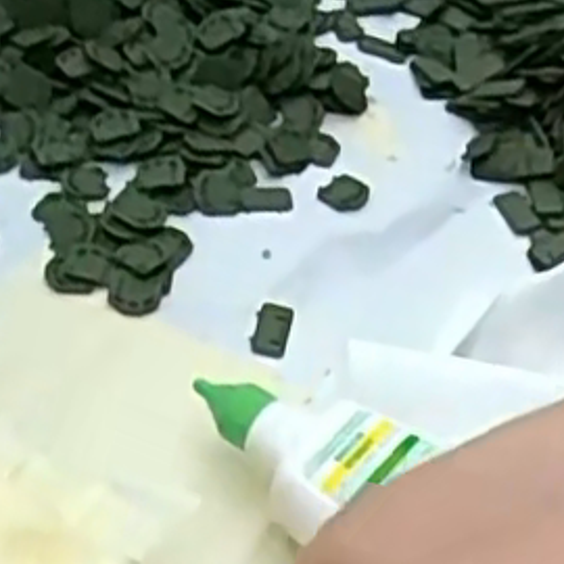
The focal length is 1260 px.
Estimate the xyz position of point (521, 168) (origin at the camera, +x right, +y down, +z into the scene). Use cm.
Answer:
(5.8, -2.8, 30.9)

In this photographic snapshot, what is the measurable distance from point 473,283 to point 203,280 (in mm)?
59

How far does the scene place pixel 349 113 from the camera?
0.321 m

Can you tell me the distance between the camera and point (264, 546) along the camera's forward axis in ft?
0.750

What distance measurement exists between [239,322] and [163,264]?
0.071ft

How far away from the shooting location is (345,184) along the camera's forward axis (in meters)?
0.302

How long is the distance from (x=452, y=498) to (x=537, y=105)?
19.4cm

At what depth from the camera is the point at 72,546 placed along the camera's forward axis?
189 millimetres

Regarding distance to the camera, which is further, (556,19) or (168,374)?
(556,19)

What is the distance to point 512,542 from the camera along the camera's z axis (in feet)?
0.444

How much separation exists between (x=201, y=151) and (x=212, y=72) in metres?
0.027

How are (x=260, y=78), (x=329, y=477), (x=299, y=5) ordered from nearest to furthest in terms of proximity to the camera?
1. (x=329, y=477)
2. (x=260, y=78)
3. (x=299, y=5)

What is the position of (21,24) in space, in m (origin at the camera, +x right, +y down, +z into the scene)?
(-0.067, -0.066, 0.323)

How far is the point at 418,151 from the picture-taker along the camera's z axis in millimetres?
315

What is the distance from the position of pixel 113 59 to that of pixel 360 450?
0.142 metres

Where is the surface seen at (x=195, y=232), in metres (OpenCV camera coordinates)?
(-0.020, -0.011, 0.287)

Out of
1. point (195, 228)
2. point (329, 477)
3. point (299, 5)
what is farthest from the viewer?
point (299, 5)

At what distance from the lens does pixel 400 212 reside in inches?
11.66

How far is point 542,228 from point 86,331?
0.109m

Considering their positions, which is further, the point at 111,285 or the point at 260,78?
the point at 260,78

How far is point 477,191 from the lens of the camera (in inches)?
12.09

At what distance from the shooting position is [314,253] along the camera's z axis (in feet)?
0.938
